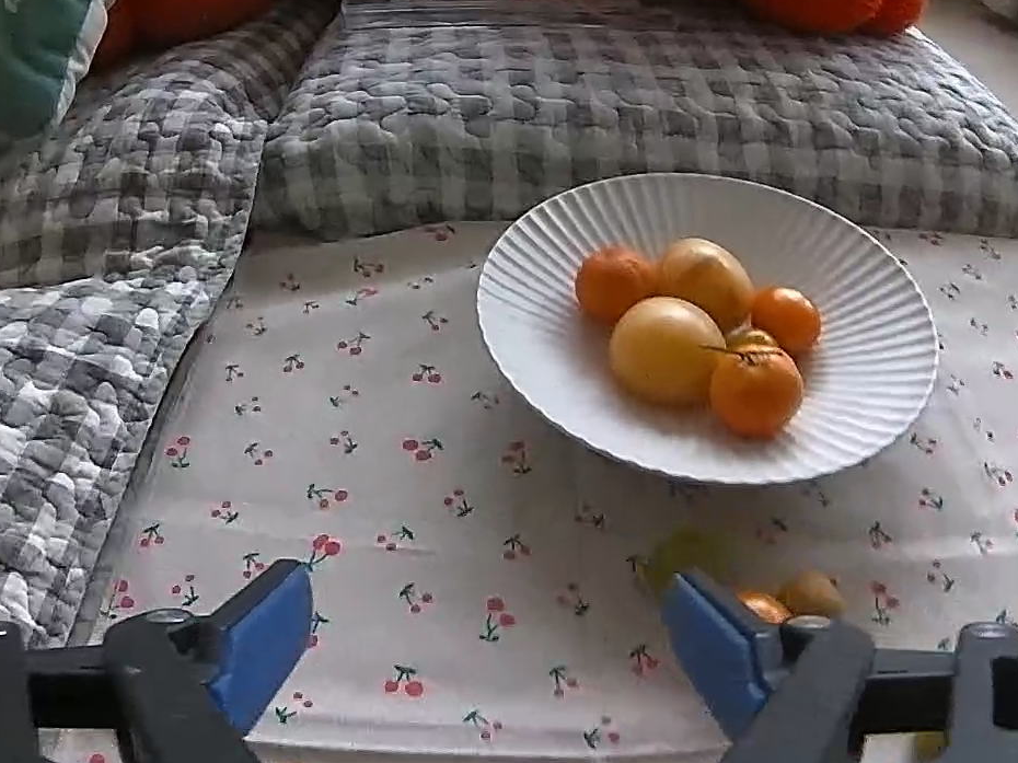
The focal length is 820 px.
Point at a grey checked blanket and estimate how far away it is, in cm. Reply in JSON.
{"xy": [432, 110], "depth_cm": 44.4}
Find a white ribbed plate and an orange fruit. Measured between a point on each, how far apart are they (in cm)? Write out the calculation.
White ribbed plate: pixel (870, 371), depth ≈ 33.3 cm
Orange fruit: pixel (614, 278), depth ≈ 35.7 cm
Offset across the image ≈ 12.0 cm
Depth offset = 35.7 - 33.3 = 2.4 cm
Distance = √(offset across the image² + depth offset²) = √(12.0² + 2.4²) = 12.2 cm
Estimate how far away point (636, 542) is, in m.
0.312
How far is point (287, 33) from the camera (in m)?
0.600
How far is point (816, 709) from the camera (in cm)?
7.8
